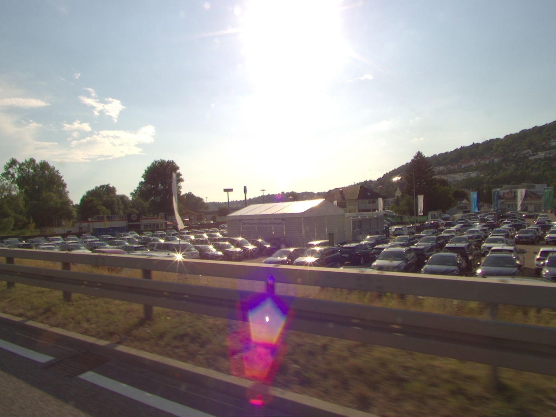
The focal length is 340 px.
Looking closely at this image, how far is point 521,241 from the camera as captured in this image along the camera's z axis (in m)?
37.0

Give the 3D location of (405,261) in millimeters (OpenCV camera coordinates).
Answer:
(7100, 2862, 19190)

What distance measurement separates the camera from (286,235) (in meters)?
38.5

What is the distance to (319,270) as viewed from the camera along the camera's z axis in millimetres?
21431

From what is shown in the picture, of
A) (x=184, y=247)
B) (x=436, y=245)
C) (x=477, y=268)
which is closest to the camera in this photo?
(x=477, y=268)

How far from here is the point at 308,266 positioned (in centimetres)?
2127

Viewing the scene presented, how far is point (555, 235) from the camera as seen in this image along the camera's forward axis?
118 ft

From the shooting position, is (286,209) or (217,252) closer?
(217,252)

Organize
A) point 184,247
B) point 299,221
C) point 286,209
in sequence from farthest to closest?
1. point 286,209
2. point 299,221
3. point 184,247

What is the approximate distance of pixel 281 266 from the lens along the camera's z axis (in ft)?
74.3

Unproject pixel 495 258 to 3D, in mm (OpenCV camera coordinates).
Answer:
(10991, 2440, 17416)

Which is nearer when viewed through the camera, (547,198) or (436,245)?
(436,245)

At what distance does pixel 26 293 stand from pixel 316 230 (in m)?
34.2

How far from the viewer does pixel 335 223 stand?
141 feet

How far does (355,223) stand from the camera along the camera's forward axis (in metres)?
49.5

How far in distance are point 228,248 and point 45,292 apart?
1020 inches

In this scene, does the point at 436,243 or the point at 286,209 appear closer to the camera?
the point at 436,243

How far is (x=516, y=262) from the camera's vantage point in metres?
16.8

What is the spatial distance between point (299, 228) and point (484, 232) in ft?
82.5

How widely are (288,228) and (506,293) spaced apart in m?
28.2

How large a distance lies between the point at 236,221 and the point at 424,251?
83.2ft

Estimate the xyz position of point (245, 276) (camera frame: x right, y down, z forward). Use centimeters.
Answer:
(-219, 440, 2278)

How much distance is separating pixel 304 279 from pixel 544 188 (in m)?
61.7
